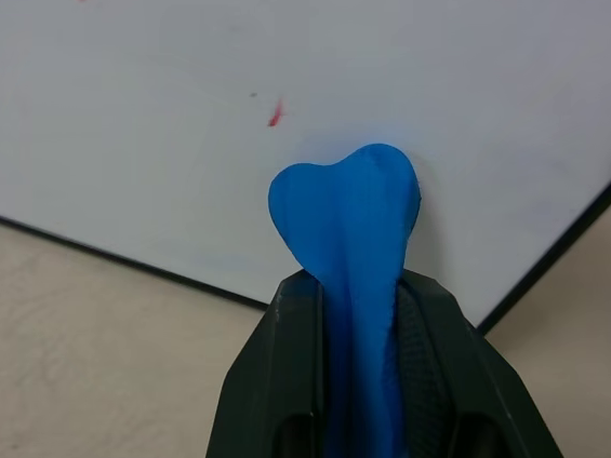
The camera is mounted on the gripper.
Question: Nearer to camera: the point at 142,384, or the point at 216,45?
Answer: the point at 216,45

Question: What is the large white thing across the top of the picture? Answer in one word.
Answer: Whiteboard

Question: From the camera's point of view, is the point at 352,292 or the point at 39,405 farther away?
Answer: the point at 39,405

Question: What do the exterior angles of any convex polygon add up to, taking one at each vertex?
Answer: They always add up to 360 degrees.

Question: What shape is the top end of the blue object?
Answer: It has two rounded lobes with a shallow dip between them, like the end of a cartoon bone.

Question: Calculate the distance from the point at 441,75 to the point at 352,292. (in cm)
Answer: about 5.1cm

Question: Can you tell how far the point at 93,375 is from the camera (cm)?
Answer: about 15.5cm

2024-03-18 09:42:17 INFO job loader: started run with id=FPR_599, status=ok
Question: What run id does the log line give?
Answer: The run id is FPR_599.

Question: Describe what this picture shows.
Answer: A dark gripper holds a blue object with a two-lobed end in front of a white board with dark edges and a few small red marks, with a beige surface beyond it.

